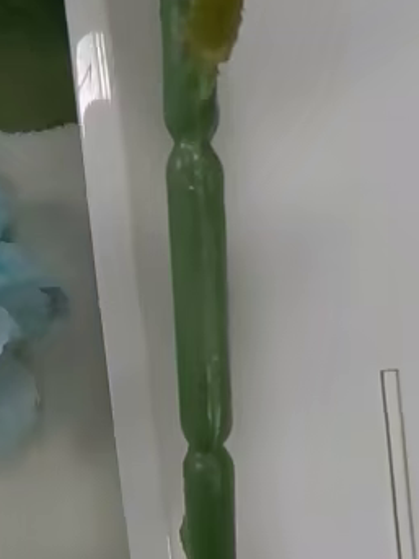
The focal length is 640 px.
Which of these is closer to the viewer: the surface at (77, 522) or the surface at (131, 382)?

The surface at (131, 382) is nearer the lens.

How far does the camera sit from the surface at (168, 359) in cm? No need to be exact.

Looks like 17 centimeters.

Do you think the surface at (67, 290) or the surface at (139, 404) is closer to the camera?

The surface at (139, 404) is the nearer one.

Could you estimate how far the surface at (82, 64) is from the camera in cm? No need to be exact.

I'd say 17 centimeters.

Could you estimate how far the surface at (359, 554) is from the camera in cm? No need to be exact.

Approximately 18 centimeters.

